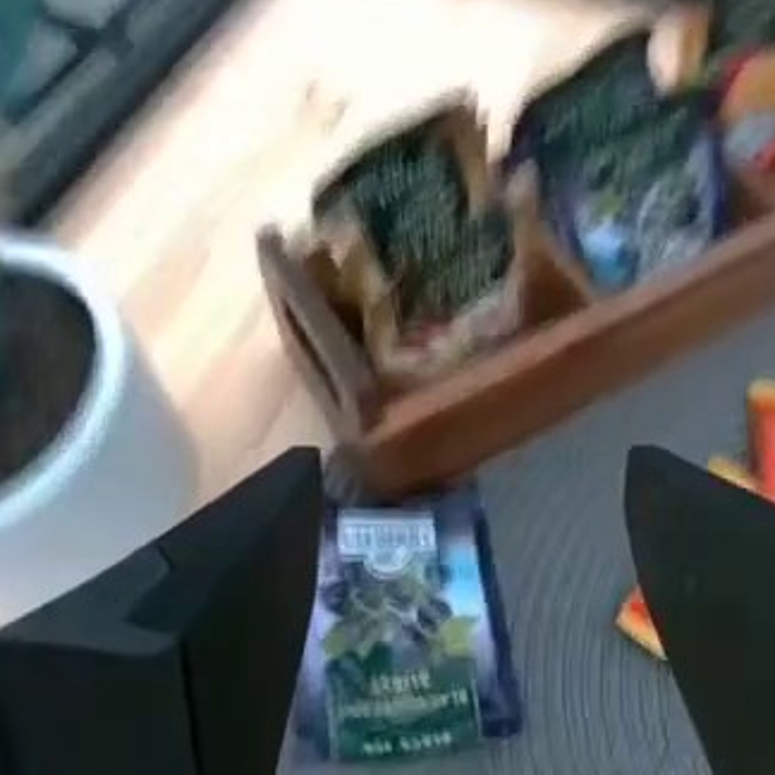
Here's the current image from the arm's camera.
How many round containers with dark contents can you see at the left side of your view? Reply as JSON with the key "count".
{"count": 1}
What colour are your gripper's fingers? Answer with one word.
Black
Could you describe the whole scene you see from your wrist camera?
A wooden box holding several packets sits across a pale wooden surface and a grey ridged one, with another packet with pictures of dark berries lying just below it between my gripper's fingers. A round container with dark contents stands to the left, and some red and orange items are partly visible on the right. The picture is quite blurry.
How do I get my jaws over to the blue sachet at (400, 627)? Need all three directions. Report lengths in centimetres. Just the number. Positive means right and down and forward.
[-1.3, 9.7, 8.8]
